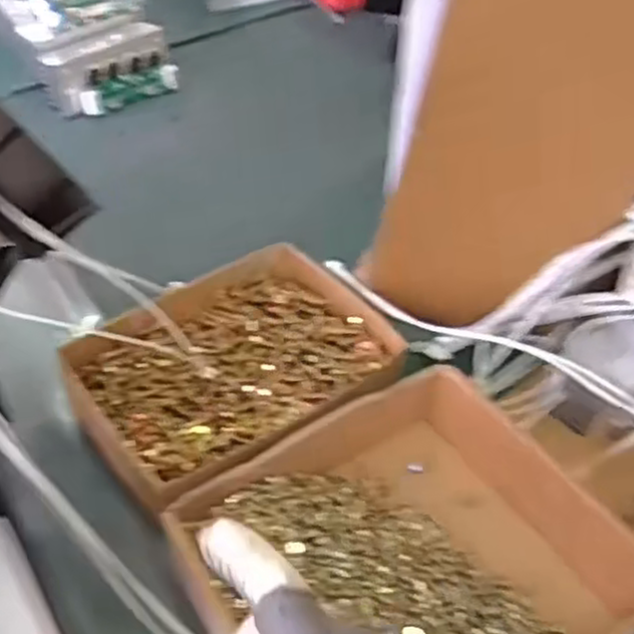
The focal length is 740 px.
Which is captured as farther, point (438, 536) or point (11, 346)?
point (11, 346)

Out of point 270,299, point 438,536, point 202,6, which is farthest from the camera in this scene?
point 202,6

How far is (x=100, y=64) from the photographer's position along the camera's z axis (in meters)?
0.76

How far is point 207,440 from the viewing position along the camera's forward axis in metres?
0.46

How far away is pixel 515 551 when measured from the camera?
1.562 ft

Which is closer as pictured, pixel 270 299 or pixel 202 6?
pixel 270 299

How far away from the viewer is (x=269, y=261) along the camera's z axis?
578 mm

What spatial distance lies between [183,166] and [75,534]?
506 mm

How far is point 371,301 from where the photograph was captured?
0.55 m

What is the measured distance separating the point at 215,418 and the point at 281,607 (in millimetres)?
272

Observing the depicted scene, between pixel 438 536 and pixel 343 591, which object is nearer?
pixel 343 591

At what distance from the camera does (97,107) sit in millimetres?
766

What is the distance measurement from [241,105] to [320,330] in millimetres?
380

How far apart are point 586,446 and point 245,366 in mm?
231

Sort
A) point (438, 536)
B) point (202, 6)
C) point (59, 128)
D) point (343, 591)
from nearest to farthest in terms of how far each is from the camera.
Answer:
point (343, 591), point (438, 536), point (59, 128), point (202, 6)

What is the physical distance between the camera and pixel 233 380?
52.2cm

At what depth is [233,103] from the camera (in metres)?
0.83

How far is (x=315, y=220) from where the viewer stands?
2.654 feet

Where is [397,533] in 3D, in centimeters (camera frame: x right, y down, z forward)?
(4.7, 13.4, 46.1)

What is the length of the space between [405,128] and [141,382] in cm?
23.6

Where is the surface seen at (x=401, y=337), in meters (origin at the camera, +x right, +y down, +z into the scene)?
(0.054, 0.016, 0.531)

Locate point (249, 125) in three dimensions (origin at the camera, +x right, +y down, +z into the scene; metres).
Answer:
(-0.080, -0.207, 0.829)

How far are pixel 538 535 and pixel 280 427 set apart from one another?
168 mm
